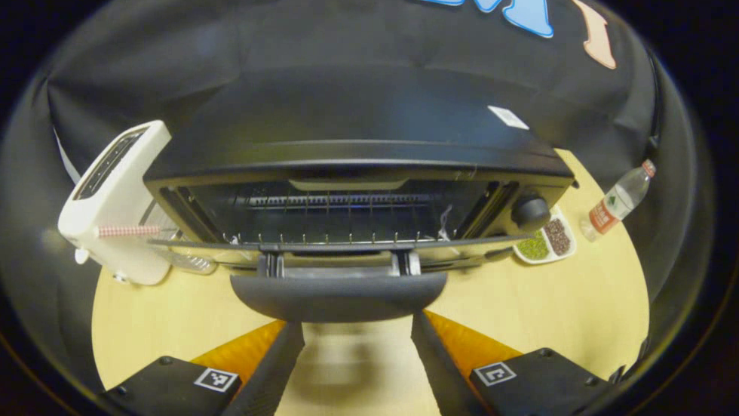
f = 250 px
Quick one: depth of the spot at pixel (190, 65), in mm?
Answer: 232 millimetres
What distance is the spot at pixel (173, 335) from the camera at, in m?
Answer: 0.143 metres
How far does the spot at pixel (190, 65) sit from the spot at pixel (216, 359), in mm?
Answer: 427 millimetres
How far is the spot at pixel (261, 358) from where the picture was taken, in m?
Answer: 0.074 metres
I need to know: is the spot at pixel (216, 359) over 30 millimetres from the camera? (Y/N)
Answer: Y
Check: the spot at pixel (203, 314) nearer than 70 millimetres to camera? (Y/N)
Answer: N
